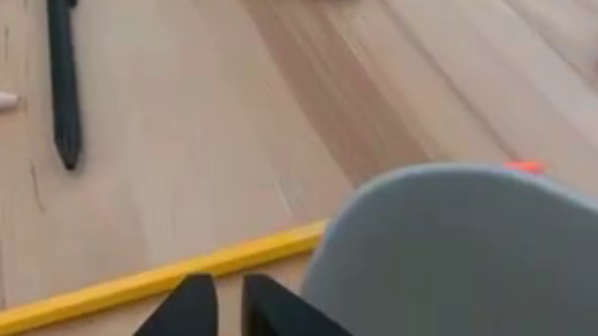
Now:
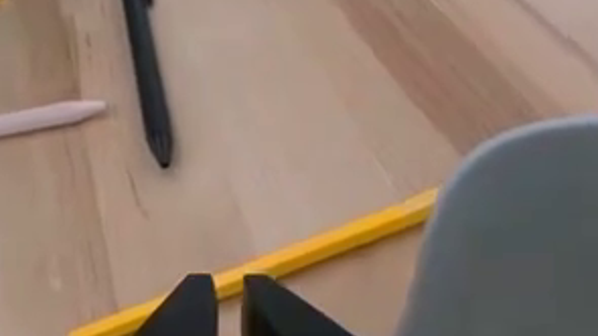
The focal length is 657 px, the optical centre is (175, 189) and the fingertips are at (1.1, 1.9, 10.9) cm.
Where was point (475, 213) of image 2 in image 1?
[361, 243]
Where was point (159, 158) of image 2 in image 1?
[65, 160]
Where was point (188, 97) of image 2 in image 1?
[102, 101]
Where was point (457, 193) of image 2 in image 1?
[347, 222]
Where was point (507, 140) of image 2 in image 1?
[398, 177]
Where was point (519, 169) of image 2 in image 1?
[407, 205]
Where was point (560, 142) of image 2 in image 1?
[444, 185]
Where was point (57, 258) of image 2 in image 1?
out of view
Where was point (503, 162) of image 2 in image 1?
[393, 198]
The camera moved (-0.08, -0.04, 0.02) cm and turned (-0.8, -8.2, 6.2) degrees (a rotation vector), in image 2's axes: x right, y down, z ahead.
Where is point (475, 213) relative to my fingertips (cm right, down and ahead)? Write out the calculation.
Same point in image 1: (361, 243)
Lens distortion: small
Without the rotation = (361, 243) rotated by (0.8, 8.2, -6.2) degrees = (472, 210)
Shift in x = 472 − 475 = -3 px, too small to triangulate
Depth ≈ 10.1 cm
Right of the camera = (x − centre x) × depth / focal length = (475 − 175) × 10.1 / 657 = 4.6 cm
Down from the camera = (y − centre y) × depth / focal length = (213 − 189) × 10.1 / 657 = 0.4 cm
Offset = (right, down, depth) − fingertips = (4.6, 0.4, 10.1) − (1.1, 1.9, 10.9) = (3.5, -1.5, -0.8) cm
If I closed now, would that point be between the fingertips? maybe
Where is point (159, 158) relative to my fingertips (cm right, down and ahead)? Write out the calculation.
Same point in image 1: (65, 160)
Lens distortion: small
Without the rotation = (65, 160) rotated by (0.8, 8.2, -6.2) degrees = (157, 158)
Shift in x = 157 − 159 = -2 px, too small to triangulate
Depth ≈ 23.5 cm
Right of the camera = (x − centre x) × depth / focal length = (159 − 175) × 23.5 / 657 = -0.6 cm
Down from the camera = (y − centre y) × depth / focal length = (158 − 189) × 23.5 / 657 = -1.1 cm
Offset = (right, down, depth) − fingertips = (-0.6, -1.1, 23.5) − (1.1, 1.9, 10.9) = (-1.7, -3.0, 12.6) cm
If I closed now, would that point be between the fingertips? no
